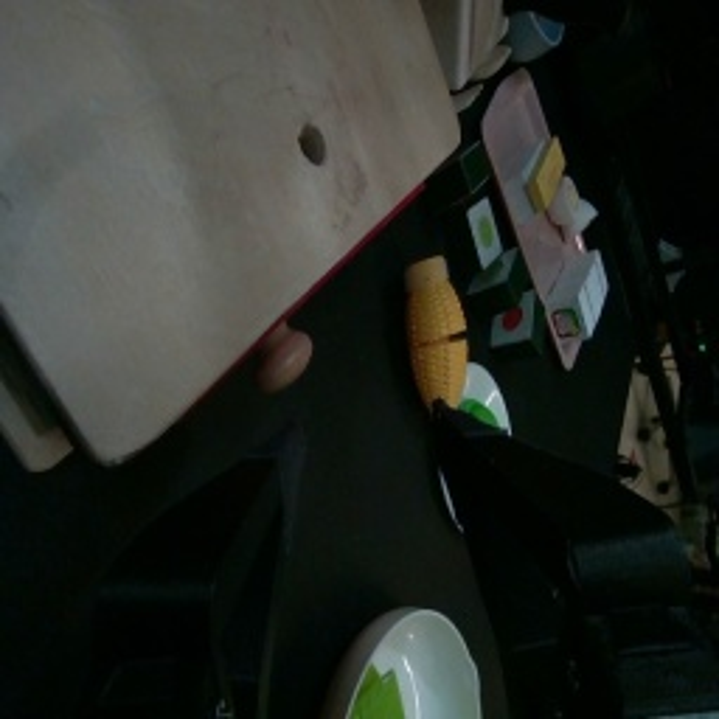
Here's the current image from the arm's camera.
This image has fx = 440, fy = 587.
Q: Length of the straight line joining point (51, 119) and point (18, 577), in centimeters? Leave out the unit.
A: 12.7
Q: Find the depth of point (57, 237). Use centimeters. Leave out the unit.
A: 7.1
Q: Taking point (51, 119) as the reference, how far behind it is point (254, 124) in depth, in centimeters? Leave out the unit.
A: 2.7
Q: How far back from the lens is point (358, 683), in centimeters? Leave out the unit.
A: 19.5
Q: Say how far point (358, 683) is from point (254, 124). Use centimeters. Leave out the unit.
A: 17.7
